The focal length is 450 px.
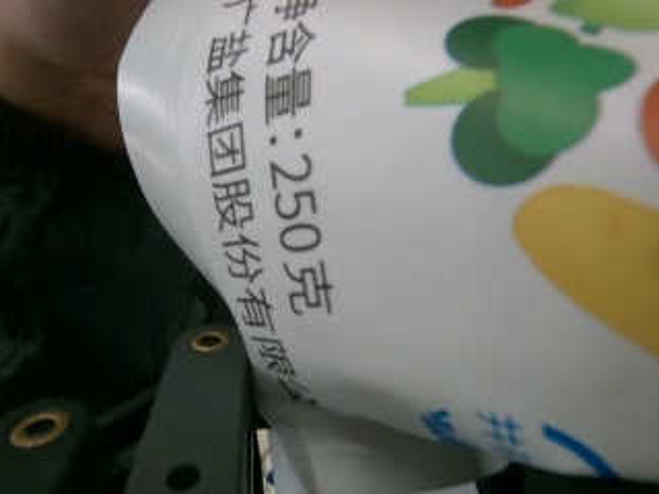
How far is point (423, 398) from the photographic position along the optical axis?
0.07m

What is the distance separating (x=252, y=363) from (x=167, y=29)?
0.06 m

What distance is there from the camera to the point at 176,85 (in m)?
0.07

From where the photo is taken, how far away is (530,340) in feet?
0.18

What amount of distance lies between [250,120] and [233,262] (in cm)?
2.2

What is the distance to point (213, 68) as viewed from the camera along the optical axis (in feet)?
0.22

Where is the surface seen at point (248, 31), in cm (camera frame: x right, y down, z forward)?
(-1.2, -3.2, 6.6)

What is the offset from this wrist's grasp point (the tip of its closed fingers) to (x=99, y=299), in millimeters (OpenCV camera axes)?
(-99, 16, 72)

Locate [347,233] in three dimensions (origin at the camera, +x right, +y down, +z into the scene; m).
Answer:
(0.002, -0.002, 0.062)

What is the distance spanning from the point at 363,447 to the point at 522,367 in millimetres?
39

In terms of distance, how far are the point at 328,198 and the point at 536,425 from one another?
0.130 ft

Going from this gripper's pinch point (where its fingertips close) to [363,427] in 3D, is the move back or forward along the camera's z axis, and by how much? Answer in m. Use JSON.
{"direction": "back", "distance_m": 0.030}

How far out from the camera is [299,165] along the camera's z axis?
0.203ft

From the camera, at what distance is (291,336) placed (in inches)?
2.84

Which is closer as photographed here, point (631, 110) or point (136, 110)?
point (631, 110)

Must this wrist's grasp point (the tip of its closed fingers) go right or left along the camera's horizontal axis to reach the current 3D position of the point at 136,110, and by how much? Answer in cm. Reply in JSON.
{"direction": "left", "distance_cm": 3.7}

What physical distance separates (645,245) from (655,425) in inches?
0.85

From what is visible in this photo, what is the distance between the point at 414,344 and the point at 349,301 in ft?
0.04

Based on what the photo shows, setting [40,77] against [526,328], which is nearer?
[526,328]

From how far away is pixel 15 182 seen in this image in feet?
0.50

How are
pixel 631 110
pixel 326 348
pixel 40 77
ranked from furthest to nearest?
pixel 40 77
pixel 326 348
pixel 631 110

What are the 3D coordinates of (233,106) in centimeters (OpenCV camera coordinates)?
(-1.4, -2.1, 6.6)

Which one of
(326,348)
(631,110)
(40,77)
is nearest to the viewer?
(631,110)

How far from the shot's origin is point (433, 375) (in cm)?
6.3

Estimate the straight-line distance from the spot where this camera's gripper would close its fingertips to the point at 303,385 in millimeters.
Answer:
40

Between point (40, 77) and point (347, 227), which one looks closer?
point (347, 227)

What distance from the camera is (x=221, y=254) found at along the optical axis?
0.07 metres
